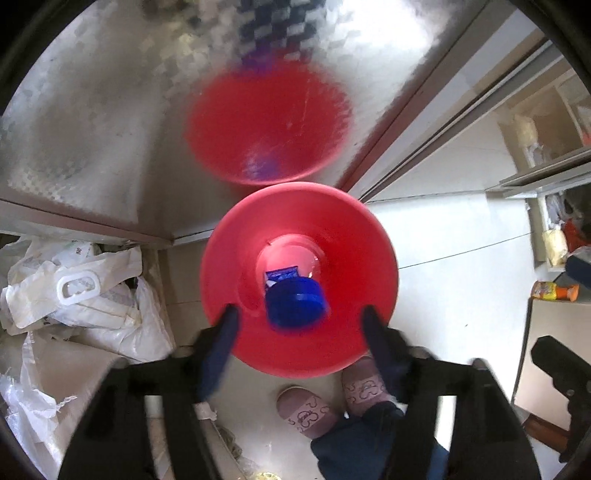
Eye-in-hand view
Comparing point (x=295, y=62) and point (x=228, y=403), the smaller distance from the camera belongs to point (x=295, y=62).
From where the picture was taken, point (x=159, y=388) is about 2.1 inches away.
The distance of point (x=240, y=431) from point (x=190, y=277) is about 17.4 inches.
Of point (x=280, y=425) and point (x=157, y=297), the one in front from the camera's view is point (x=157, y=297).
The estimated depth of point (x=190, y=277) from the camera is 18.2 inches.
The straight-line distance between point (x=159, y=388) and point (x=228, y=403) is 21.6 inches.
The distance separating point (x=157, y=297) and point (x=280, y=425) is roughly 17.7 inches.
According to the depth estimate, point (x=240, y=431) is 17.7 inches from the camera.
